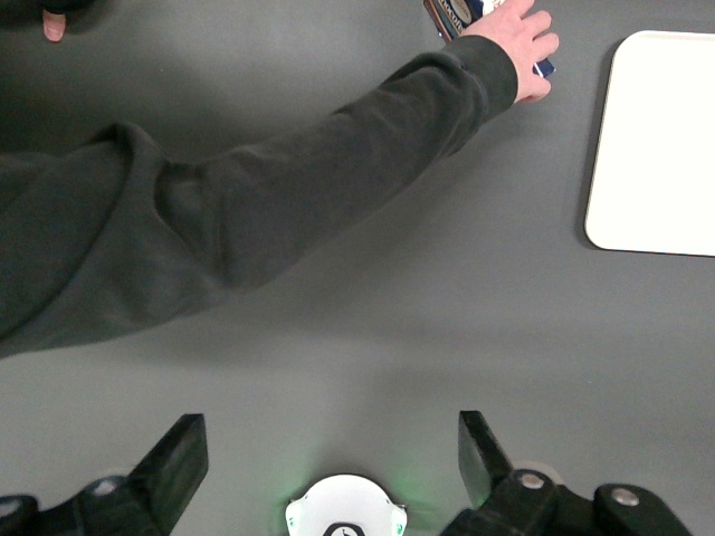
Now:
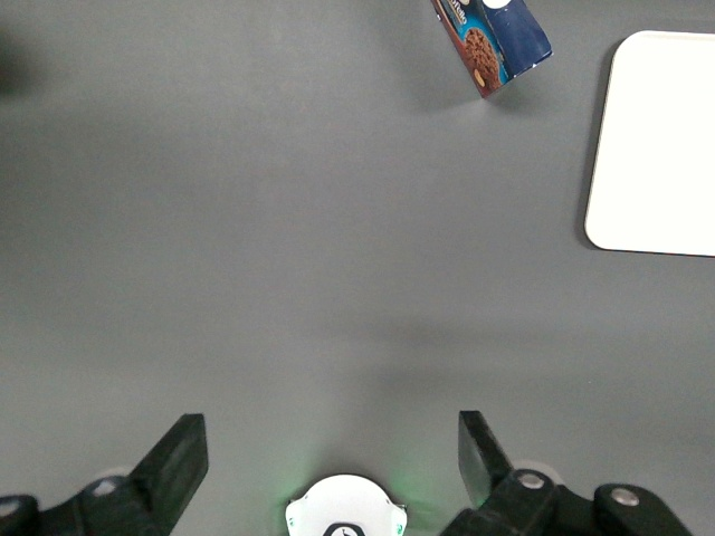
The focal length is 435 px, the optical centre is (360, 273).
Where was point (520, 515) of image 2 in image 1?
on the gripper
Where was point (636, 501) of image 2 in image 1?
on the gripper
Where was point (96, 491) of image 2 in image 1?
on the gripper
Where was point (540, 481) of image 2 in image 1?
on the gripper
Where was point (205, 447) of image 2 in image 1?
on the gripper
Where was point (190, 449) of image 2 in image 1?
on the gripper
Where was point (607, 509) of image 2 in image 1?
on the gripper
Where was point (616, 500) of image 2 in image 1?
on the gripper
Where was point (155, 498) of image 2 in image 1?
on the gripper
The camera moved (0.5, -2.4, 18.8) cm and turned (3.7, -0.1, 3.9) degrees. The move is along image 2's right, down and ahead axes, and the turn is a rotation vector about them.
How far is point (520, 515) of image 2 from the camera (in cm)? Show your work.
Match in image 1: it moves with the camera, so can't triangulate
Estimated depth: about 8.9 cm
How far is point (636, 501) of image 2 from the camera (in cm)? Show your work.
Match in image 1: it moves with the camera, so can't triangulate
Estimated depth: about 9.3 cm
